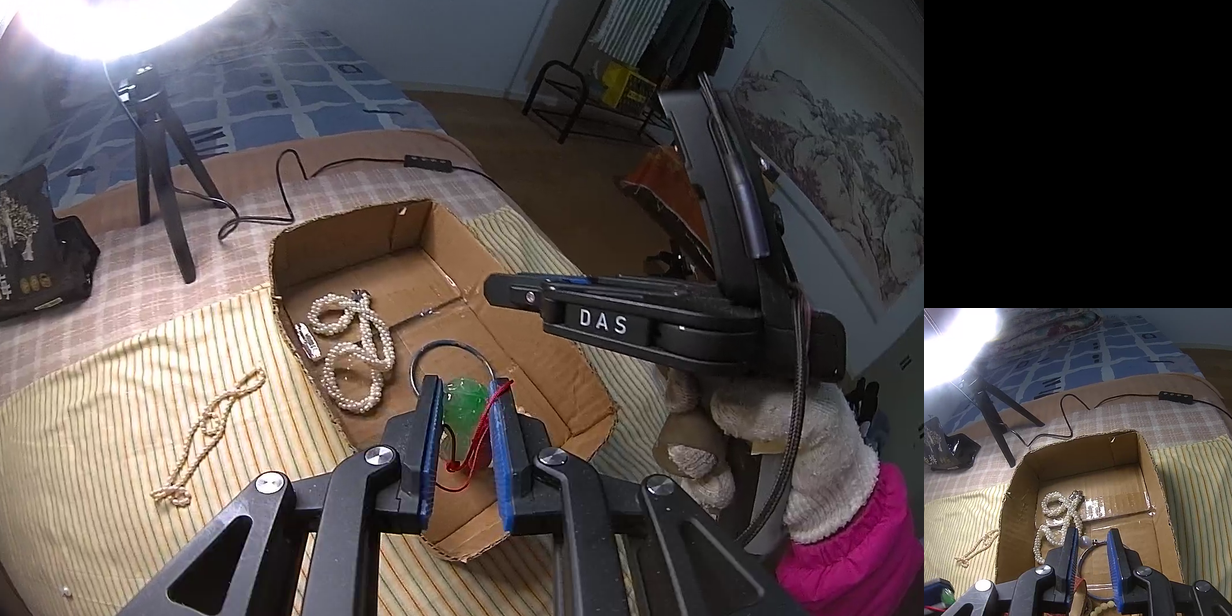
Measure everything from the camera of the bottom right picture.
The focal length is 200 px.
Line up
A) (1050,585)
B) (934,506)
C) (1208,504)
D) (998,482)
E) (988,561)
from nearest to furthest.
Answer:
(1050,585) → (1208,504) → (988,561) → (998,482) → (934,506)

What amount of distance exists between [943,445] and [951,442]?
2.6 cm

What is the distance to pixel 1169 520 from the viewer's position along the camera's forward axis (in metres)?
0.153

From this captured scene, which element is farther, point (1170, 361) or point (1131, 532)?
point (1170, 361)

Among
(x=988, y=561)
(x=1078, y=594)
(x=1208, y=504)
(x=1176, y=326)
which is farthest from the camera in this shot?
(x=1176, y=326)

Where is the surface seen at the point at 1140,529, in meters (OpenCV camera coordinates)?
(0.073, 0.079, 0.212)

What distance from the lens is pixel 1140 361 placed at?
524mm

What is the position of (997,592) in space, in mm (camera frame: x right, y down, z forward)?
(-35, 53, 64)

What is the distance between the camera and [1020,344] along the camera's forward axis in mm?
895

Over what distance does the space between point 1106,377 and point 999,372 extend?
2.243 ft

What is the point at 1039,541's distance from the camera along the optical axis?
23.8 cm

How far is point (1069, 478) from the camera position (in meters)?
0.290

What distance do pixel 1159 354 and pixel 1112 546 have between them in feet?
2.116

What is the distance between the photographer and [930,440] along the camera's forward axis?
14.97 inches

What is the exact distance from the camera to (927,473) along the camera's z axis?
0.491m

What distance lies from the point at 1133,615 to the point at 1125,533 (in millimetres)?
97

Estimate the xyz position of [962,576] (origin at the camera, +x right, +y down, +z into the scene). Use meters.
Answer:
(-0.197, 0.182, 0.244)

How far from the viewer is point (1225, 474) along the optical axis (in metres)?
0.210

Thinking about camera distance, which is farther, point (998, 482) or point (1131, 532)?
point (998, 482)

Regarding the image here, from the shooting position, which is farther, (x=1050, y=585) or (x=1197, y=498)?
(x=1197, y=498)

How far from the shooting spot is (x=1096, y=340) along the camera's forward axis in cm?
77.4

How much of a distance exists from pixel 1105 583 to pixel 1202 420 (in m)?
0.299

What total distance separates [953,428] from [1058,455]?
61.6 centimetres
